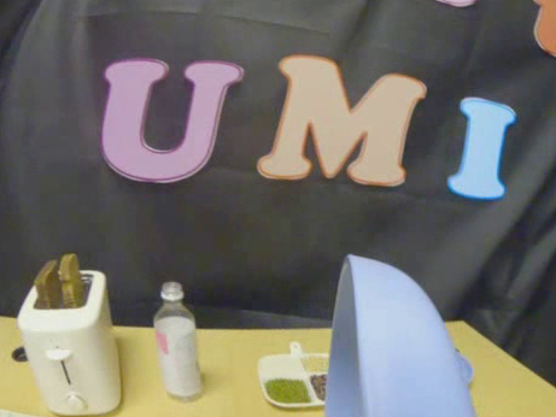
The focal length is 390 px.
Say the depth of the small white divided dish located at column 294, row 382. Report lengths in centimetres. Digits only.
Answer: 59.5
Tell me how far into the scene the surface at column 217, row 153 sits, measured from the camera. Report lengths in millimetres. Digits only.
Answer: 912
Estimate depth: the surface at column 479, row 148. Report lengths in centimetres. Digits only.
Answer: 97.4
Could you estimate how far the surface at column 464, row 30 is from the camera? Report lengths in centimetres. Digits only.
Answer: 92.9
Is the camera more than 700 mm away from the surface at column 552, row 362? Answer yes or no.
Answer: yes
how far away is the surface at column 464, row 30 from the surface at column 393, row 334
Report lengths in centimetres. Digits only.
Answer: 112.9
